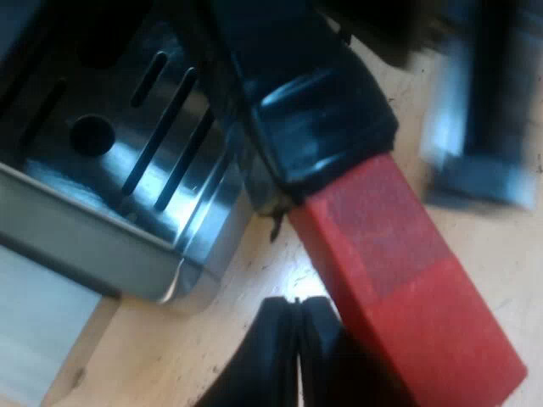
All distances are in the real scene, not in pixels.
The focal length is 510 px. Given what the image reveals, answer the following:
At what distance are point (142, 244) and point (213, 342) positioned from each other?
0.076 metres

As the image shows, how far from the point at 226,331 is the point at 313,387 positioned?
0.190m

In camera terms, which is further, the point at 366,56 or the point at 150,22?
the point at 366,56

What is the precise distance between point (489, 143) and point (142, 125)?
6.24 inches

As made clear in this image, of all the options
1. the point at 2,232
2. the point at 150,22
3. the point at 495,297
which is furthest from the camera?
the point at 495,297

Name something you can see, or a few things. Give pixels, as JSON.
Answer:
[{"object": "handle", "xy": [322, 127]}]

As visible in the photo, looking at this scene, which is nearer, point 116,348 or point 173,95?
point 173,95

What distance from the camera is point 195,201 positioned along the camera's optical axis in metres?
0.226

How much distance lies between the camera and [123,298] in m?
0.266

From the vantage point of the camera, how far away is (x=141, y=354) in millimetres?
262

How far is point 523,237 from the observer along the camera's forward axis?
307 mm

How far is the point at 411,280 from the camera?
0.092 metres

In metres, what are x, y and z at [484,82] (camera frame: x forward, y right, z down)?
(0.113, 0.045, -0.029)

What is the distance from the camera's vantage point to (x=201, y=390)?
263 millimetres

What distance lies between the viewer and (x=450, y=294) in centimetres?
9.2

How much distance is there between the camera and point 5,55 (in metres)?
0.223

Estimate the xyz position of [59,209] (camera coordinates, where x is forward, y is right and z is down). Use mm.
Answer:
(219, -92, -3)

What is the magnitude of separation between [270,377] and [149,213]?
0.499 ft
